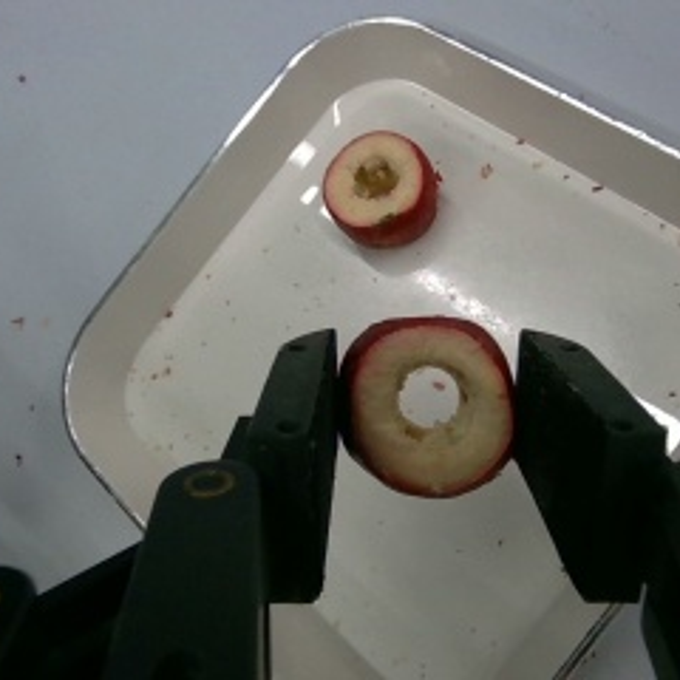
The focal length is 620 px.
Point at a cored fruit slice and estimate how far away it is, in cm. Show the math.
Pixel: (432, 460)
Endpoints: (426, 318), (426, 494)
Apparent size = 494 - 318 = 176 px
Real size ≈ 2.3 cm
Depth = focal length · real size / apparent size = 620 · 2.3 / 176 = 8.1 cm
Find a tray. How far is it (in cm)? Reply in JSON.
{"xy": [599, 245], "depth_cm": 15.5}
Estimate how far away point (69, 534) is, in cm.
18.4
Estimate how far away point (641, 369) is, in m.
0.14
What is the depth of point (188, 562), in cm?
5.5
